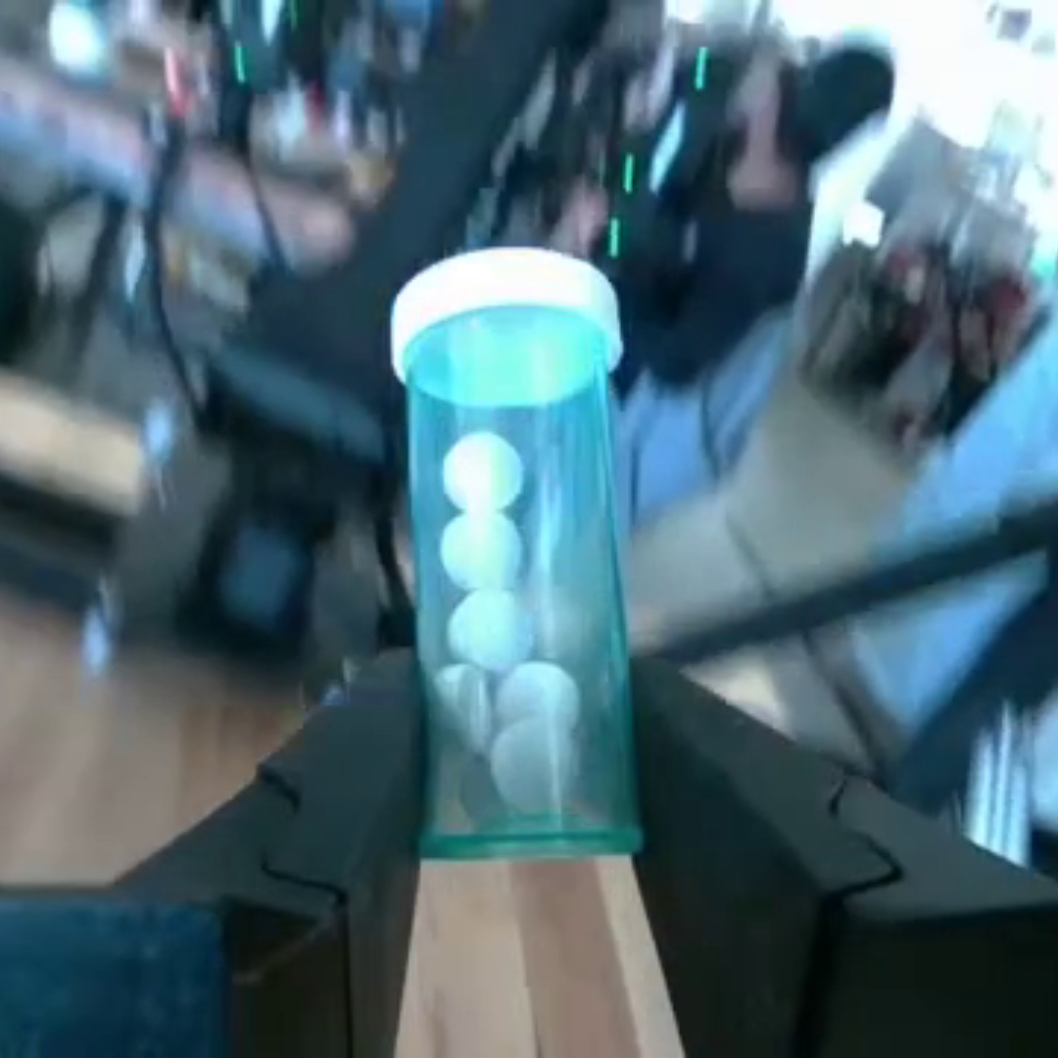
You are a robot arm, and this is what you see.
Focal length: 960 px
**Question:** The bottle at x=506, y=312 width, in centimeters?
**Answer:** Approx. 2.1 cm

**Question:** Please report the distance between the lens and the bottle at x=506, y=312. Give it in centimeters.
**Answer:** Approx. 10.3 cm

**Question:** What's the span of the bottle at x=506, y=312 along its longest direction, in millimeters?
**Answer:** Approx. 64 mm

